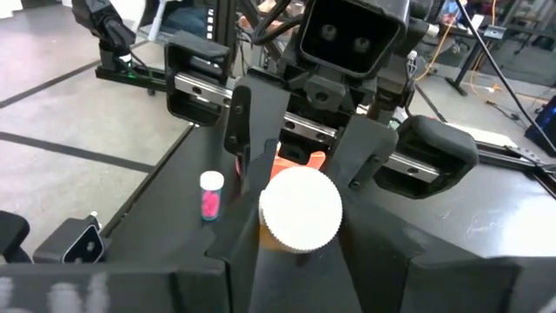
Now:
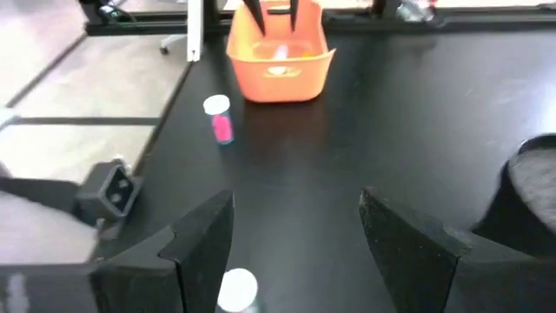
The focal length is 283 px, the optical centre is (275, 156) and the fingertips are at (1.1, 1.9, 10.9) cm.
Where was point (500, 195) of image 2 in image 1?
out of view
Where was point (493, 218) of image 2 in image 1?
out of view
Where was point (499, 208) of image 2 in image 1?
out of view
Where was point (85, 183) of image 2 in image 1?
[47, 240]
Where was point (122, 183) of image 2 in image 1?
[89, 245]
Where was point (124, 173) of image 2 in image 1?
[97, 234]
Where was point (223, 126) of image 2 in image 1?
[212, 202]
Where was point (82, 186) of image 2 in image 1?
[44, 244]
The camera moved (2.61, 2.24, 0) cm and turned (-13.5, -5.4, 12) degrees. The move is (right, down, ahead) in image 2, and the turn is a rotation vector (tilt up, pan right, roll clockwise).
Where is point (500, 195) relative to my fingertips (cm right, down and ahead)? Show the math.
Same point in image 1: out of view, so can't triangulate
Estimated depth ≈ 22.4 cm
Right of the camera ≈ 18.2 cm
Down from the camera ≈ 3.1 cm
From the fingertips = (right, down, depth) − fingertips = (18.2, 3.1, 22.4) − (1.1, 1.9, 10.9) = (17.1, 1.2, 11.5) cm
Between the fingers? no
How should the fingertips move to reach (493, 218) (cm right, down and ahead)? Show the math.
Same point in image 1: out of view, so can't triangulate
Estimated depth ≈ 23.7 cm
Right of the camera ≈ 18.6 cm
Down from the camera ≈ 5.3 cm
From the fingertips = (right, down, depth) − fingertips = (18.6, 5.3, 23.7) − (1.1, 1.9, 10.9) = (17.5, 3.4, 12.8) cm
Between the fingers? no
